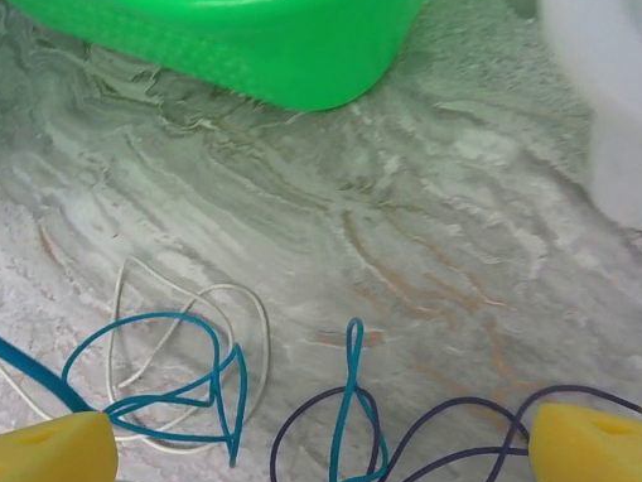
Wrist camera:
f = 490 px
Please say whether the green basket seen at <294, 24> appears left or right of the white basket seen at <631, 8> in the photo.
left

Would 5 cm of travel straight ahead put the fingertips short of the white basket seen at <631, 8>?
no

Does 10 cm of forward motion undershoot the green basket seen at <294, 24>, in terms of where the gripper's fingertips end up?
no

